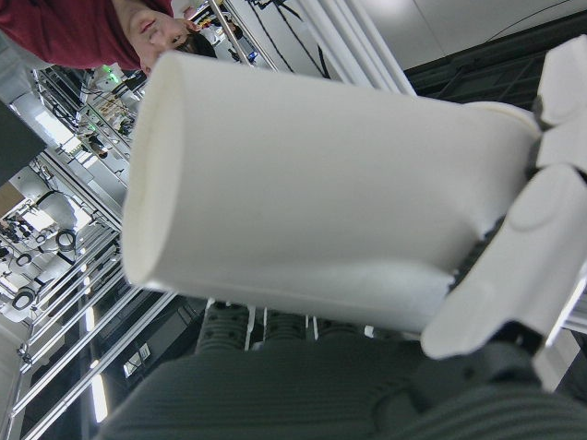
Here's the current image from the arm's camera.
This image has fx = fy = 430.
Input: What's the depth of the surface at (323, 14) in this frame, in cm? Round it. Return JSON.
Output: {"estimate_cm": 48}
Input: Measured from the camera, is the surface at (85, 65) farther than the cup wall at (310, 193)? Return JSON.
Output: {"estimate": true}
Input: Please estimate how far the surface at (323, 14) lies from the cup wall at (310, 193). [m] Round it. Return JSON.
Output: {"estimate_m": 0.43}
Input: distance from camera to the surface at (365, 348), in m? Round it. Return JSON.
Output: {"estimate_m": 0.11}
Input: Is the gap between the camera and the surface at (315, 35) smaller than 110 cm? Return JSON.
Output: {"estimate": true}
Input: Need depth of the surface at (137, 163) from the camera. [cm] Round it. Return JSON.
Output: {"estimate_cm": 14}
